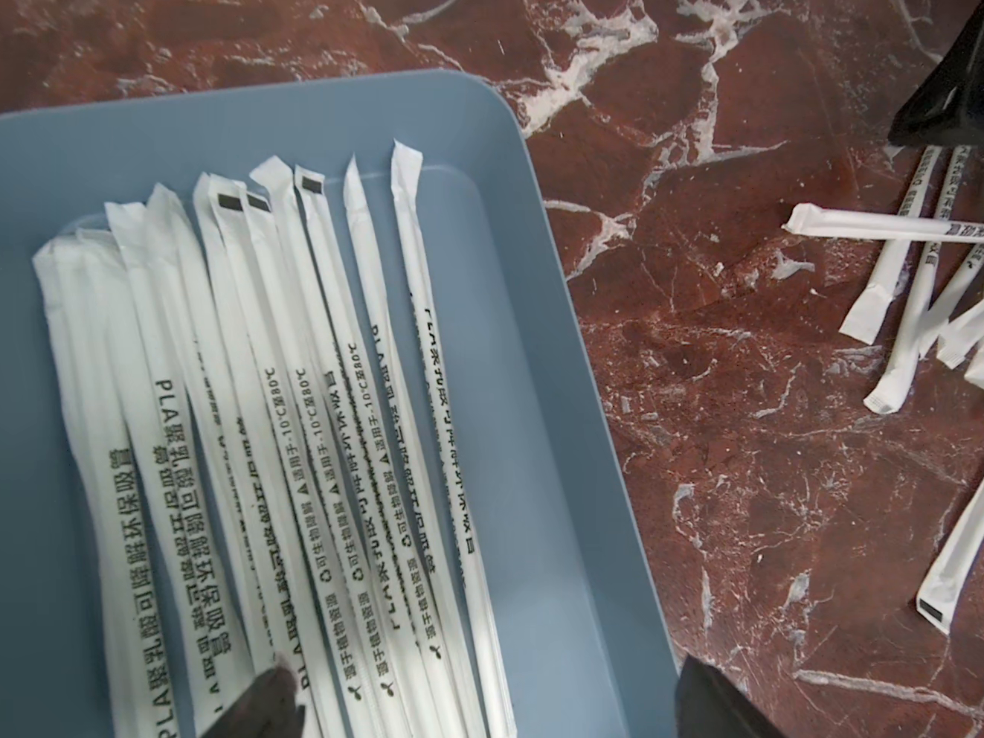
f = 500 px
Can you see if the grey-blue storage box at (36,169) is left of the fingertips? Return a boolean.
True
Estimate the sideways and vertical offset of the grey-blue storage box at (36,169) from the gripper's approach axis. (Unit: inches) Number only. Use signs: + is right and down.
-5.8, -3.1
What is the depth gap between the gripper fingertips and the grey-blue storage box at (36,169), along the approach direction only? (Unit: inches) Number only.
4.6
